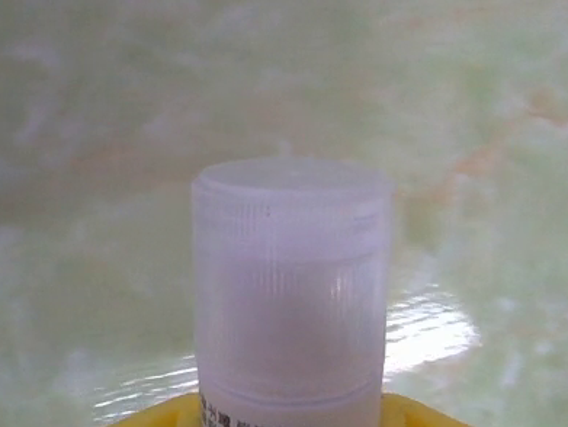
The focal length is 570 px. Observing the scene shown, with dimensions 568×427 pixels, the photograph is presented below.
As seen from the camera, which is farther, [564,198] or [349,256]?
[564,198]

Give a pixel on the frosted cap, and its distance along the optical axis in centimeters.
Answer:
[289, 230], 6.1 centimeters

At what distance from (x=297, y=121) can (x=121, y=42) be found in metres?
0.051

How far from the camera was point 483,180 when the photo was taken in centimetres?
18.4

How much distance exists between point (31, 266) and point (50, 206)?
0.053ft

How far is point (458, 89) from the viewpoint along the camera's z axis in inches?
6.94

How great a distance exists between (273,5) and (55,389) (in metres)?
0.120

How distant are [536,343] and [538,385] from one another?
1.6 cm

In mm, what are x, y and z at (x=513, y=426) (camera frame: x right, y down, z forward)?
(82, 76, 203)

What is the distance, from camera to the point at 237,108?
0.157 meters

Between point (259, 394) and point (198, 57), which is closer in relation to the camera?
point (259, 394)

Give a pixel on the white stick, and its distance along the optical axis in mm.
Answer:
(289,346), 63 mm

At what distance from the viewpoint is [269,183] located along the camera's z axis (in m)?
0.064

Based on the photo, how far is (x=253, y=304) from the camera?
63 millimetres

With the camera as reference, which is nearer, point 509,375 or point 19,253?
point 19,253

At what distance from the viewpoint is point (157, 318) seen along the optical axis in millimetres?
159

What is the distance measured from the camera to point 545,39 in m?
0.183

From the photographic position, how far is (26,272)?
0.147m

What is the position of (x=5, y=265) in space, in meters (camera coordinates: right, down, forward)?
(-0.071, 0.013, 0.145)
